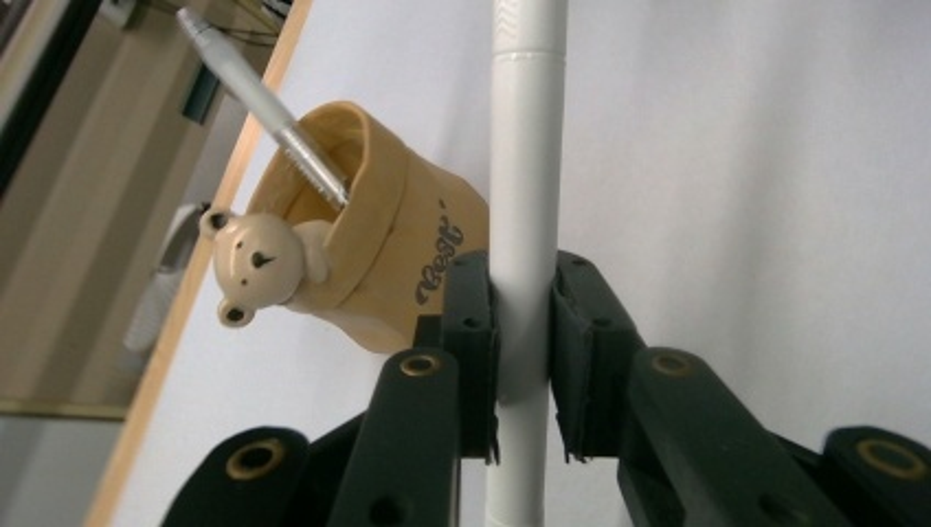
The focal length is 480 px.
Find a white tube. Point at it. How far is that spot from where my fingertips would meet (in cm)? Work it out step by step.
Where the fingertips would meet: pixel (506, 295), depth ~ 11.4 cm
White tube: pixel (528, 71), depth ~ 8.0 cm
Forward = object depth - fingertip depth = 8.0 - 11.4 = -3.4 cm
Right of the fingertips ~ 0.1 cm
Down from the fingertips ~ -4.0 cm
Total distance = sqrt(forward**2 + right**2 + down**2) = sqrt((-3.4)**2 + 0.1**2 + (-4.0)**2) = 5.3 cm
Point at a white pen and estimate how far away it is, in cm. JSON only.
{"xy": [225, 60], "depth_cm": 17.6}
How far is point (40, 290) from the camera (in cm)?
109.5
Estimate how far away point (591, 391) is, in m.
0.078
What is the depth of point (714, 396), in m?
0.063
